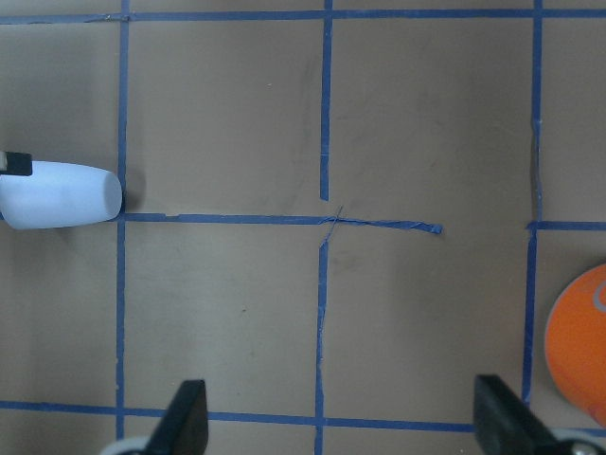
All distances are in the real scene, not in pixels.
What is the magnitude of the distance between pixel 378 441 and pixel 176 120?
450 mm

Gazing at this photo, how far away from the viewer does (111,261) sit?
535 mm

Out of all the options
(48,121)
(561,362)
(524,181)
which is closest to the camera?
(561,362)

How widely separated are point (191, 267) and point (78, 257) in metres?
0.143

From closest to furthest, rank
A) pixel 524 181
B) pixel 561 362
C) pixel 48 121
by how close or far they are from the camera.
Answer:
pixel 561 362
pixel 524 181
pixel 48 121

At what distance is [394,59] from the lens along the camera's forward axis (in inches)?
19.90

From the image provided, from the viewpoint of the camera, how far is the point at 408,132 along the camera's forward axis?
1.664 ft

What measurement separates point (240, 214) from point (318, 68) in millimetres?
193

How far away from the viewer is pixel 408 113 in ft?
1.661

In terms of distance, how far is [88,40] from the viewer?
52.8 centimetres

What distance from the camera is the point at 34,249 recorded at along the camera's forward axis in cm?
54.2

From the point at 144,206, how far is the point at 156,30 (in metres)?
0.209

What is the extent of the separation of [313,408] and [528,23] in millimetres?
508

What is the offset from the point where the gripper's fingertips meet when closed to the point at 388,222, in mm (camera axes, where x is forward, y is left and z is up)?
(351, -86, 66)

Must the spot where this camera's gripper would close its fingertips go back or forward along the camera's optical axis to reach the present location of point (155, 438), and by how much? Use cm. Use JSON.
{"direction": "back", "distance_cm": 4.9}

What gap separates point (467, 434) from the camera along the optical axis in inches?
20.21

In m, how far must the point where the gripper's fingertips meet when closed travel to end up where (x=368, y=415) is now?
0.400

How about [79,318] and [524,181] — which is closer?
[524,181]

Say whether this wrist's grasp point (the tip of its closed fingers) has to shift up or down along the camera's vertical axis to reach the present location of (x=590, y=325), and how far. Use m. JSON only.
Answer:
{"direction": "down", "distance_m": 0.035}

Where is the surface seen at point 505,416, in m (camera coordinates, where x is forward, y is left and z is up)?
(0.123, -0.056, -0.053)

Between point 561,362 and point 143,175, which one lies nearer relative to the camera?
point 561,362

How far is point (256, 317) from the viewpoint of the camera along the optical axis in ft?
1.725

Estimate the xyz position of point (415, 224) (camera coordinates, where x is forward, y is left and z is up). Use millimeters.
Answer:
(510, -128, 6)

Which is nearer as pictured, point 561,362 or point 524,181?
point 561,362

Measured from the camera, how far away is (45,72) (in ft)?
1.748

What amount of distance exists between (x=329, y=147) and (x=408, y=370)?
277mm

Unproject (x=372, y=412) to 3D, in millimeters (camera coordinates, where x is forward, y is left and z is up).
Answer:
(520, -81, -217)
